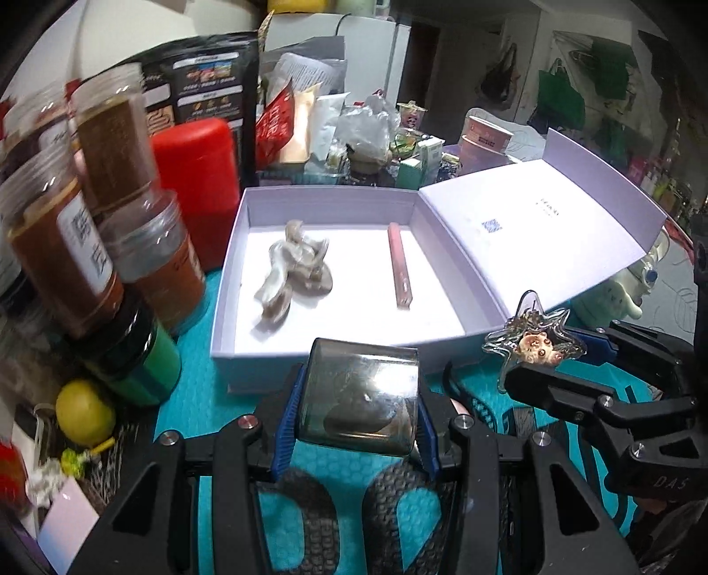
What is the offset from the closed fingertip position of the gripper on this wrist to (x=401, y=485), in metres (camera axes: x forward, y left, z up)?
(0.025, -0.035, -0.096)

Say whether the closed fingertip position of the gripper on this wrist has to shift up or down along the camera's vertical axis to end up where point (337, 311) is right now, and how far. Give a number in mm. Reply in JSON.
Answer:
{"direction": "up", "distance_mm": 24}

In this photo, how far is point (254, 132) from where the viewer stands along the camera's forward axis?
1.016ft

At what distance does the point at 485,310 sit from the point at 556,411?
0.150 meters

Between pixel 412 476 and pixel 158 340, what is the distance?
0.207 metres

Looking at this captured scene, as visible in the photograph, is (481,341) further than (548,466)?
Yes

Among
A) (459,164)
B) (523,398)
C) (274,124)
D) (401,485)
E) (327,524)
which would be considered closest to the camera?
(523,398)

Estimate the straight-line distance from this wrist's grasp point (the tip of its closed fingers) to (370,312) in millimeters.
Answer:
127

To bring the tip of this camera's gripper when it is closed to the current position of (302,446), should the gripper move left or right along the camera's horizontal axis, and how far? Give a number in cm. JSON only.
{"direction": "left", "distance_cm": 3.5}

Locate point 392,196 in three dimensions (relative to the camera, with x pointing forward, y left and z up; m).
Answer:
(0.329, -0.052, 0.132)

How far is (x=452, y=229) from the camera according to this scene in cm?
27.0

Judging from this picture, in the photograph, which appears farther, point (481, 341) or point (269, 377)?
point (481, 341)

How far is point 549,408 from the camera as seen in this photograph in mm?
82

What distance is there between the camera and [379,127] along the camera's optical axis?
376mm

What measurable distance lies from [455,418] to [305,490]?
13.1cm

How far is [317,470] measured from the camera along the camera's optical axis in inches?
6.21

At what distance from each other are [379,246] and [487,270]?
140 mm

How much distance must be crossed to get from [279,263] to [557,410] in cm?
22.4

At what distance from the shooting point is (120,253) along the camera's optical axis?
0.137 metres

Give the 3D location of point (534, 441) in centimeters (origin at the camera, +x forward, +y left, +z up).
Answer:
(6.0, -5.6, -4.3)

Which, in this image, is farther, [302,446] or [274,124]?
[274,124]

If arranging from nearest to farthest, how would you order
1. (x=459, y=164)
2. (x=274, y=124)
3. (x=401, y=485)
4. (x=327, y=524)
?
(x=327, y=524), (x=401, y=485), (x=274, y=124), (x=459, y=164)

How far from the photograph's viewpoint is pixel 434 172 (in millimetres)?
458

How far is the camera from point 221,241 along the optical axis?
0.256m

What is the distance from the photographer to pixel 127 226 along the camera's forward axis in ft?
0.460

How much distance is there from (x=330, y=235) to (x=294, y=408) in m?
0.265

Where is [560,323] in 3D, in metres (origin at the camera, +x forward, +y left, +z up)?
(0.113, -0.111, -0.013)
